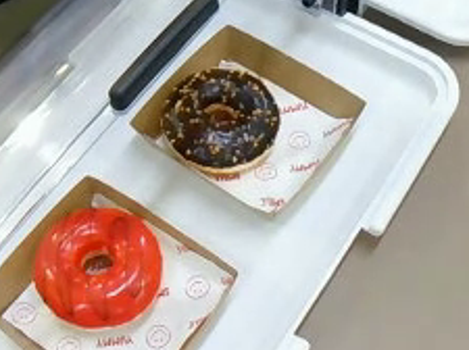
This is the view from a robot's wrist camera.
Q: Counting items across the picture from one side, which side, right or left, should you count from for the red glazed donut at pixel (99, 259) to be counted after the chocolate donut at pixel (224, 117)?
A: Right
Q: To get the red glazed donut at pixel (99, 259) out of the picture by the longest sideways route, do I slide it right or left?
A: Right
Q: If you cropped rows off the top of the photo one at a time, which of the chocolate donut at pixel (224, 117) or the red glazed donut at pixel (99, 259) would disappear first?
A: The chocolate donut
